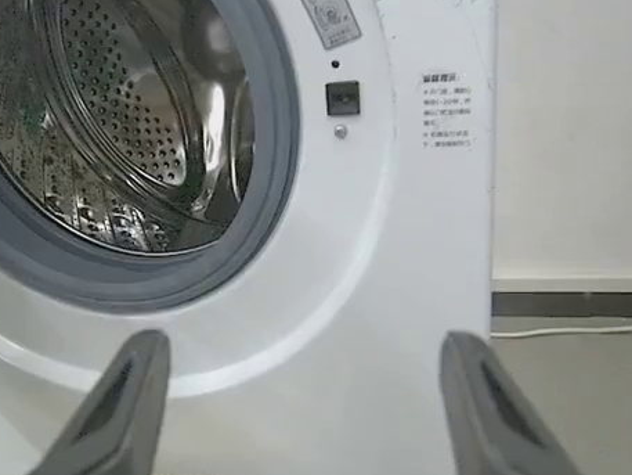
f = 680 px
Input: the depth at the spot at pixel (231, 333)? No need to be exact.
Output: approx. 561 millimeters
Input: Which is the closer of the two, the spot at pixel (190, 115) or the spot at pixel (387, 110)?
Output: the spot at pixel (387, 110)
Input: Please report the distance between the lens and the spot at pixel (410, 439). No need to be exact.
Output: approx. 549 millimeters
Input: At what distance from the camera does the spot at pixel (461, 110) appear? No need to be exact.
Output: approx. 433 millimeters
Input: Which one is less deep in the scene, the spot at pixel (357, 281) or the spot at pixel (516, 49)?
Output: the spot at pixel (357, 281)
Input: Kindly provide the distance between the spot at pixel (190, 115) and the spot at pixel (387, 110). No need to be exact.
Output: approx. 484 millimeters
Input: how far away is the spot at pixel (231, 333) from the spot at pixel (461, 110)
No need to be exact.
Output: approx. 257 millimeters
